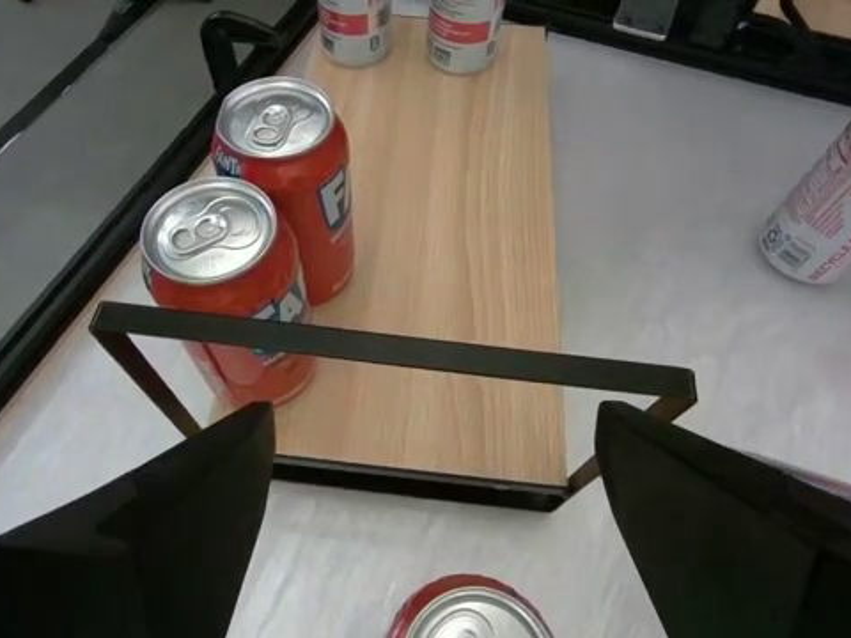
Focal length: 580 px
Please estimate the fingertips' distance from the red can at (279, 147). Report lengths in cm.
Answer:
17.4 centimeters, roughly.
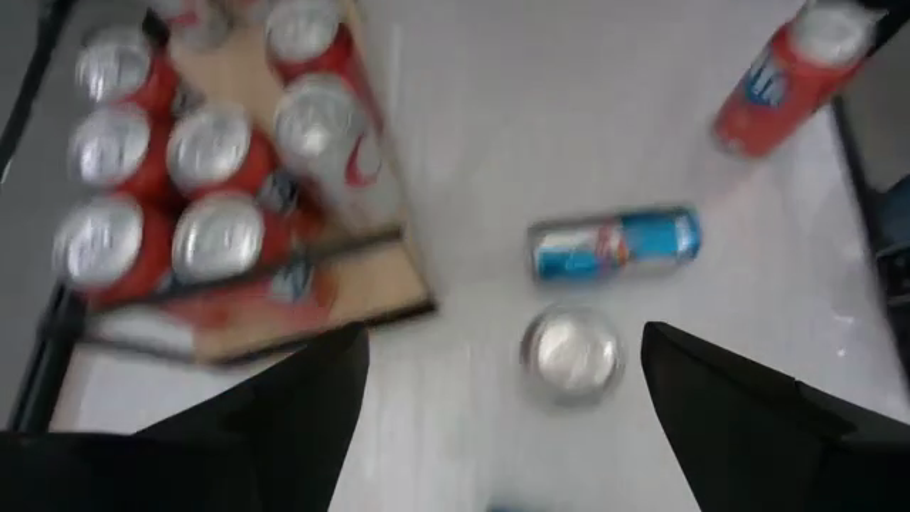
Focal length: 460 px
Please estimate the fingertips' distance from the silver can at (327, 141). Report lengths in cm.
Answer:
21.2 centimeters, roughly.
